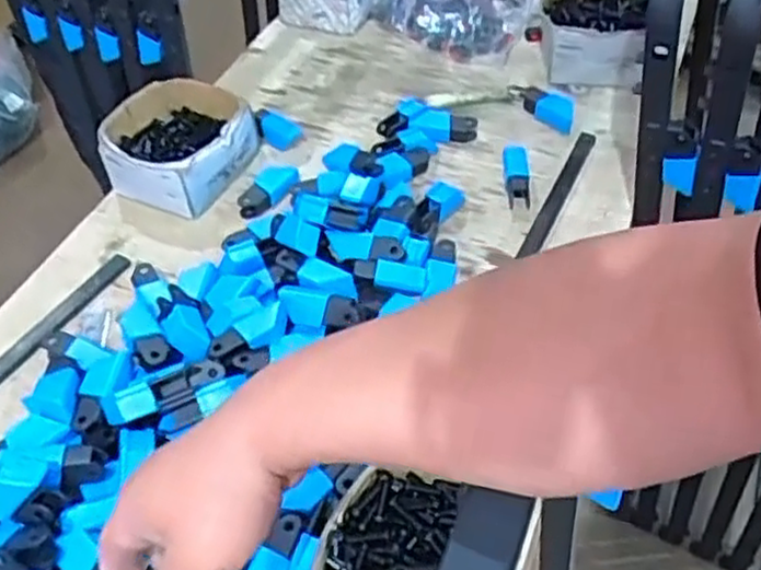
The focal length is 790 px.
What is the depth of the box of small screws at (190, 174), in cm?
97.8
